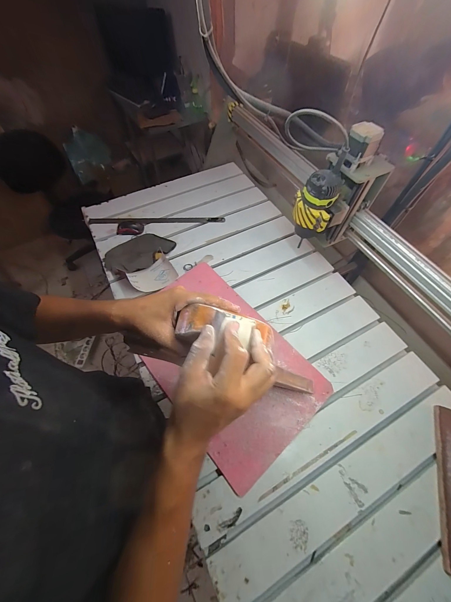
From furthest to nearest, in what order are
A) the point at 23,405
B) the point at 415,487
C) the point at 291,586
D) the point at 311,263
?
the point at 311,263 > the point at 415,487 > the point at 291,586 > the point at 23,405

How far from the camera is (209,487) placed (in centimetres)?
51.1

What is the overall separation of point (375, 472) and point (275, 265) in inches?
23.60

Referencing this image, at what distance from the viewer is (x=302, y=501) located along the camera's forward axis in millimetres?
495

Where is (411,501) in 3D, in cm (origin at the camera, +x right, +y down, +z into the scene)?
(39.1, 42.1, 49.3)

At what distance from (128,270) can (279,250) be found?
52.2 centimetres

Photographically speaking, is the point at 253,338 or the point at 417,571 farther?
the point at 417,571

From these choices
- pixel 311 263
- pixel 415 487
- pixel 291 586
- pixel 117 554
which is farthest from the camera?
pixel 311 263

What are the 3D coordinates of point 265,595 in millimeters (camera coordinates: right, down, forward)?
(74, 542, 432)

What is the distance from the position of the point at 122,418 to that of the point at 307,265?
0.694 metres

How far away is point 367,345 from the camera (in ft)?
2.180

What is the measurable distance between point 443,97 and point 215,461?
1235 millimetres

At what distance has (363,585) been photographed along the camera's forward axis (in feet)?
1.427

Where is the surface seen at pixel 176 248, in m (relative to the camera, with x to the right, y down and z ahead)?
(-0.173, -0.186, 0.837)

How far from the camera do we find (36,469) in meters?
0.212

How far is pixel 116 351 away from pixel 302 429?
48.67 inches

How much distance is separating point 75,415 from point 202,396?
0.163 meters

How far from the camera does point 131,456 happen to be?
1.130 ft

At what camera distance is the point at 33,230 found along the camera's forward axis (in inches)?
64.98

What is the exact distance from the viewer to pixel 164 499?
0.247 meters

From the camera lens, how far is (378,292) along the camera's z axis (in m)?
0.887

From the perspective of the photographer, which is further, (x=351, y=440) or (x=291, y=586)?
(x=351, y=440)

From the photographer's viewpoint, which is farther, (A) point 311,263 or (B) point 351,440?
(A) point 311,263
